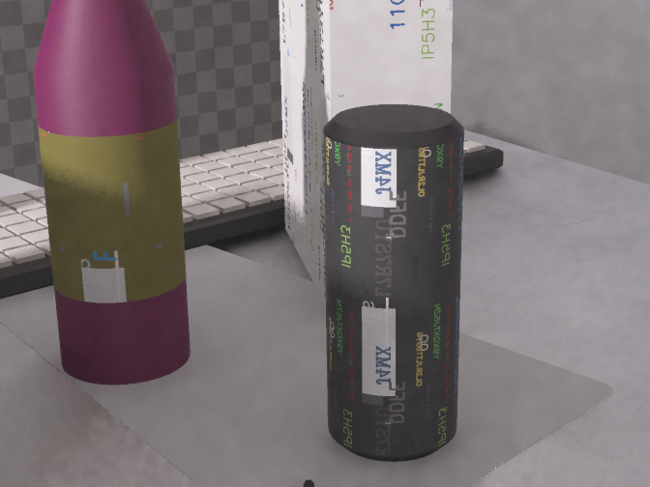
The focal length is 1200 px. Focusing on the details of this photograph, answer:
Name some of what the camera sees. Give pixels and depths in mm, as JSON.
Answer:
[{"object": "can", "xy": [393, 278], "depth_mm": 444}]

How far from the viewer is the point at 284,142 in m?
0.716

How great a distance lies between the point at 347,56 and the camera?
1.842 feet

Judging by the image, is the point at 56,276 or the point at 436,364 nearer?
the point at 436,364

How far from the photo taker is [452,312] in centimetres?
46.1

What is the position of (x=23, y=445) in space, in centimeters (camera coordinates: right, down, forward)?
(-11.6, 7.8, 46.8)

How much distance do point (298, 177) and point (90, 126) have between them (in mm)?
193

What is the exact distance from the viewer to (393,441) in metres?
0.467

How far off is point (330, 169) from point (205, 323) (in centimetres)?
18.6

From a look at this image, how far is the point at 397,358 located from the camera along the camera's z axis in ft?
1.492

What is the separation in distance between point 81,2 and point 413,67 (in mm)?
160

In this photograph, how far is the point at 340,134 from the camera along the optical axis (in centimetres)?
43.7

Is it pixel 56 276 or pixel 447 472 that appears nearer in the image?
pixel 447 472

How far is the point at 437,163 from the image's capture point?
1.423 feet

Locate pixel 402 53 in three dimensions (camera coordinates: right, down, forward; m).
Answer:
(0.037, -0.090, 0.566)

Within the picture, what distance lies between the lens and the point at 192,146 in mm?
1163

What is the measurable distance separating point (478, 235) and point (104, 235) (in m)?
0.280

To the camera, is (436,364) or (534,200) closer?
(436,364)
